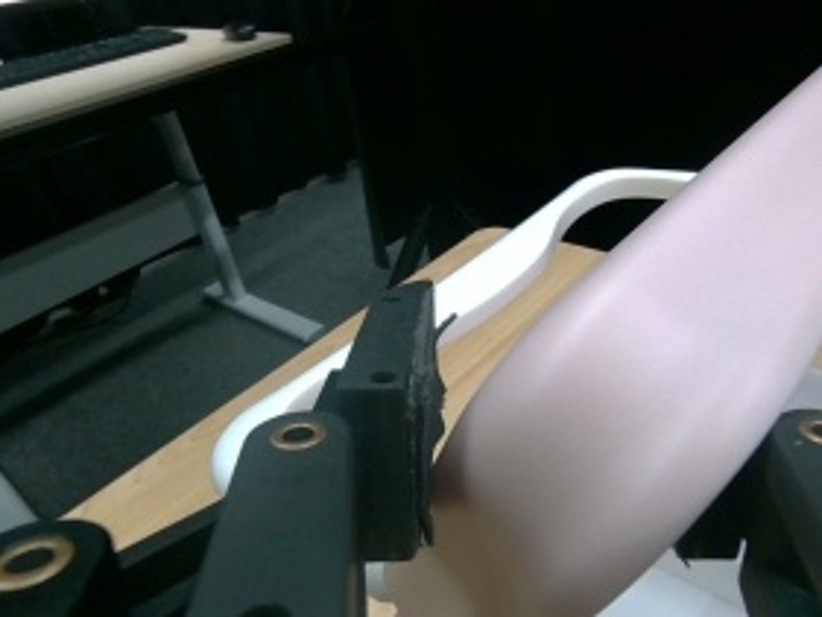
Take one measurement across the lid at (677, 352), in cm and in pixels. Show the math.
Real span ≈ 3.1 cm
Opposite edges: (587, 277), (769, 429)
Apparent span = sqrt((769 - 587)^2 + (429 - 277)^2) = 237 px
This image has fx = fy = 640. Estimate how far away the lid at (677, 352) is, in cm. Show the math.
Depth = focal length * real span / apparent span = 640 * 3.1 / 237 = 8.4 cm
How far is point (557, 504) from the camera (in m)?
0.079
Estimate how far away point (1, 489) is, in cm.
134.2
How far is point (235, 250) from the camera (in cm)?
222.0
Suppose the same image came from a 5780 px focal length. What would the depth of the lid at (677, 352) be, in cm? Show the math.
Depth = focal length * real span / apparent span = 5780 * 3.1 / 237 = 75.6 cm
